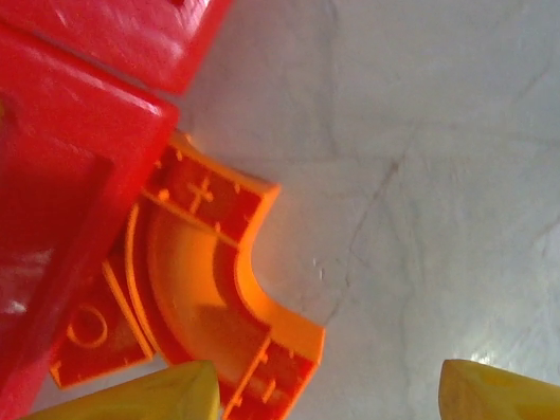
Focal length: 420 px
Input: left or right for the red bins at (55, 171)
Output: left
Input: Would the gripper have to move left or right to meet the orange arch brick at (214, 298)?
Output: left
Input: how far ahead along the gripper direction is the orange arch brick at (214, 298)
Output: 2.5 cm
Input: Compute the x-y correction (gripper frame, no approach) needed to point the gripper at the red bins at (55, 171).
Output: left: 5.1 cm, then up: 4.7 cm
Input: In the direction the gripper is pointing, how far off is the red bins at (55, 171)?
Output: 0.6 cm
